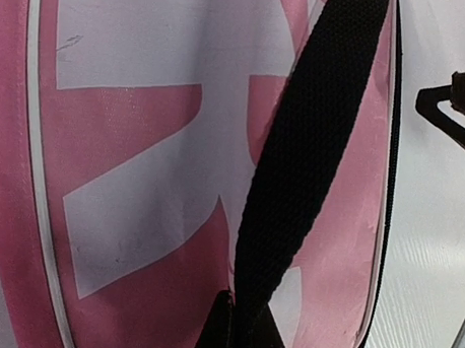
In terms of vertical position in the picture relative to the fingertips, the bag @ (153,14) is further up.
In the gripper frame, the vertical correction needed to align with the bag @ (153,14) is 7 cm up.
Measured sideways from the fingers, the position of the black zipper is 11 cm to the right.
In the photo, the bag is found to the left of the gripper.
